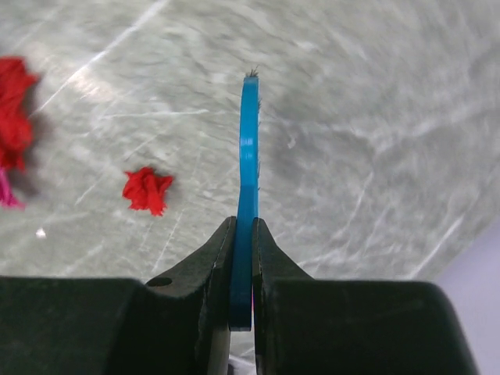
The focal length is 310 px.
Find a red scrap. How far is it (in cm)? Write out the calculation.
Position in the image: (144, 189)
Endpoints: (141, 209), (151, 168)
Size in pixels = sqrt((151 - 141)^2 + (209 - 168)^2) = 42 px
Physical size ≈ 4.0 cm
Depth = focal length * physical size / size in pixels = 310 * 4.0 / 42 = 29.5 cm
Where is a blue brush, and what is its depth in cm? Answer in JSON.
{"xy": [251, 121], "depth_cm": 15.3}
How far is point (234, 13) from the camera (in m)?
0.238
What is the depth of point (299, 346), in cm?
2.8
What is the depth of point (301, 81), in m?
0.266
